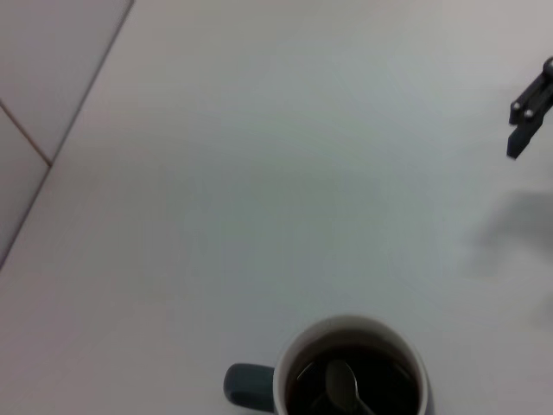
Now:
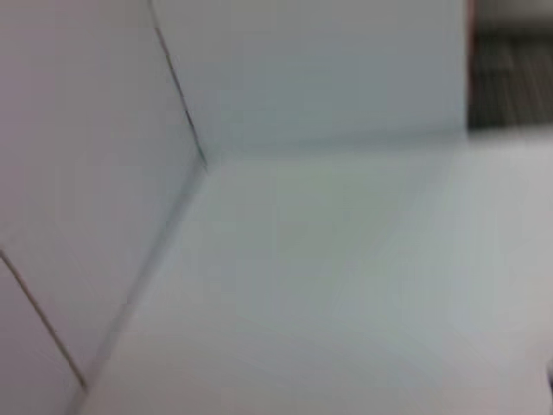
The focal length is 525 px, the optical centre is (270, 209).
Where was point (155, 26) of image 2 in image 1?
out of view
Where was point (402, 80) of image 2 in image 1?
out of view
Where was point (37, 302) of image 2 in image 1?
out of view
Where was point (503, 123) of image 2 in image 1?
out of view
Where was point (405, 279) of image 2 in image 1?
[373, 67]
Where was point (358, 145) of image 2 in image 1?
out of view
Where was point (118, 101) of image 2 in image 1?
out of view
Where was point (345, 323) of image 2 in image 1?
[312, 112]
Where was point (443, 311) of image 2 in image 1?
[409, 95]
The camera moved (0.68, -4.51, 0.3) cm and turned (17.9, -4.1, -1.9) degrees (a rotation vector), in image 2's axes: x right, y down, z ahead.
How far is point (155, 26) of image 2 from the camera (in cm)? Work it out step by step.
Same point in image 1: out of view, so can't triangulate
Depth ~ 72.9 cm
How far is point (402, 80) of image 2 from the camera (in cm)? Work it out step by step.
Same point in image 1: out of view, so can't triangulate
Depth ~ 74.8 cm
